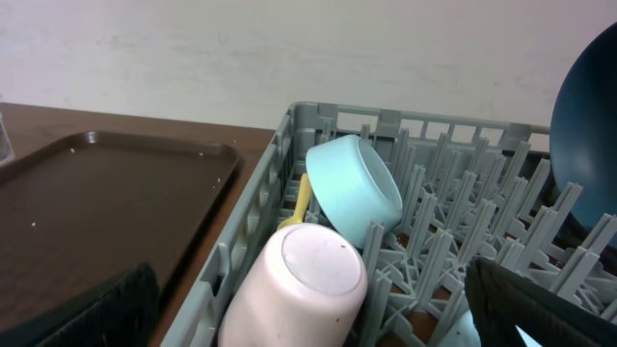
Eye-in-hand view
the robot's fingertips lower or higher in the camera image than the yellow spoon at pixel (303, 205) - lower
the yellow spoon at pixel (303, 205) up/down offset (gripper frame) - down 10 centimeters
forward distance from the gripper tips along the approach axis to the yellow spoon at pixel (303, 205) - 21 centimeters
